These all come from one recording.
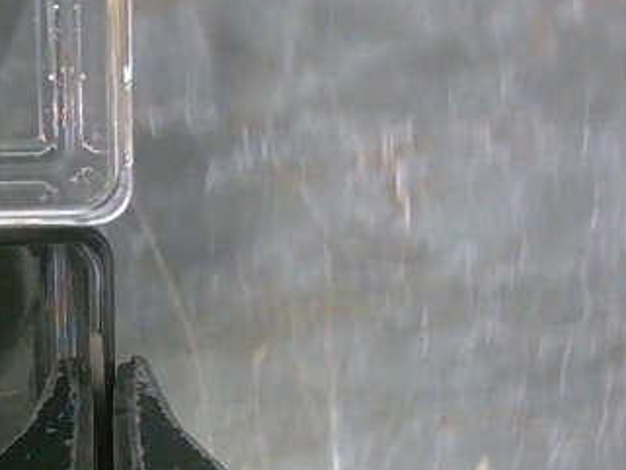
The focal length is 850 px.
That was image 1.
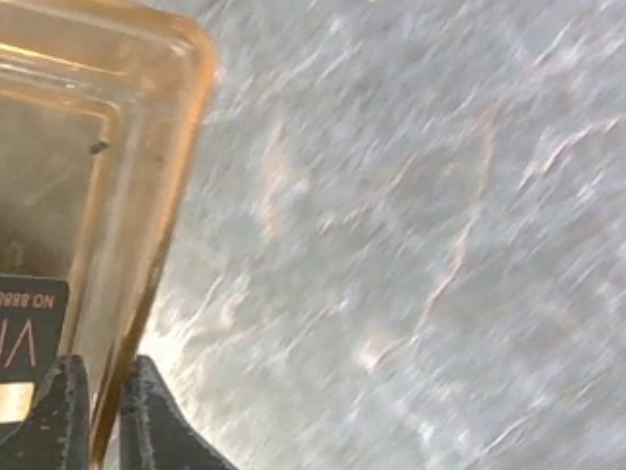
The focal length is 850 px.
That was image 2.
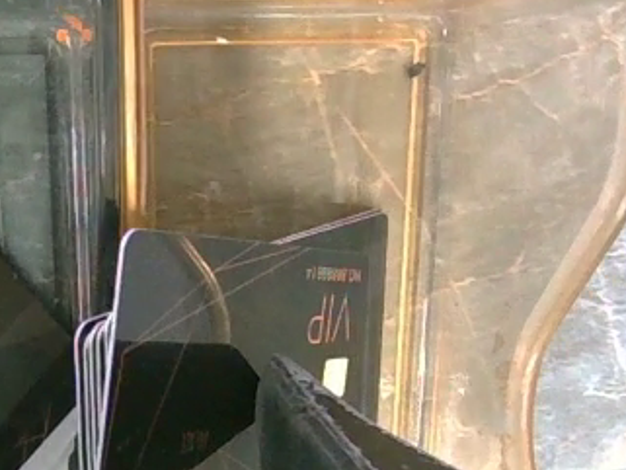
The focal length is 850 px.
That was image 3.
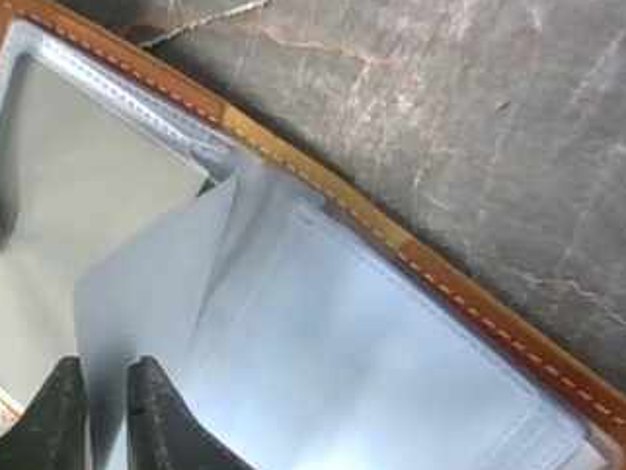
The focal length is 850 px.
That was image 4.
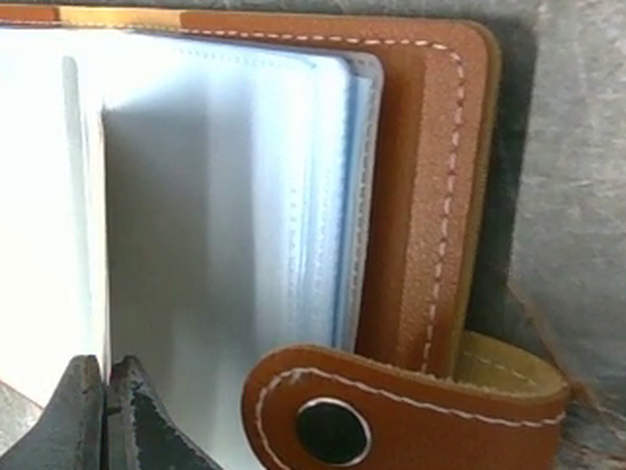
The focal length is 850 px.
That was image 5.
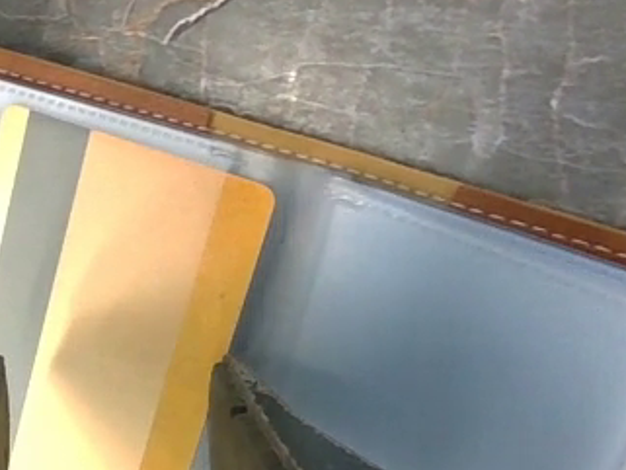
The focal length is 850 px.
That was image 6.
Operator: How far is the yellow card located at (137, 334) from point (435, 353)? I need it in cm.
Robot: 5.2
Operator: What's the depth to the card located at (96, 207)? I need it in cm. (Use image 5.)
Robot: 16.8
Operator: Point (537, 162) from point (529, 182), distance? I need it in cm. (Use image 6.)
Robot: 0.3
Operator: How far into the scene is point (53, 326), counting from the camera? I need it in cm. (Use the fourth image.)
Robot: 18.8
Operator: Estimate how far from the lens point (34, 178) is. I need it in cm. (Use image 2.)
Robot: 17.0
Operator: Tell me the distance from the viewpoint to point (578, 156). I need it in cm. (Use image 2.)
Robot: 21.6
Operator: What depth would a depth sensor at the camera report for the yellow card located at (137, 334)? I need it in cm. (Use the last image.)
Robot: 15.3
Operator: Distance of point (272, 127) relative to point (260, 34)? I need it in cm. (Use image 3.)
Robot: 2.0
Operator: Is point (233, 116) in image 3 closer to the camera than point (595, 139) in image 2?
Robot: yes
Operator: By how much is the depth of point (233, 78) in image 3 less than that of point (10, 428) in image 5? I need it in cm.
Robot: 5.7
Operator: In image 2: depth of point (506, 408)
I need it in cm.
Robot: 21.4
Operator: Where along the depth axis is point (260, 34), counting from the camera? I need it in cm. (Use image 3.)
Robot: 18.7
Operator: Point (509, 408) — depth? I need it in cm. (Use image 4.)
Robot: 15.1
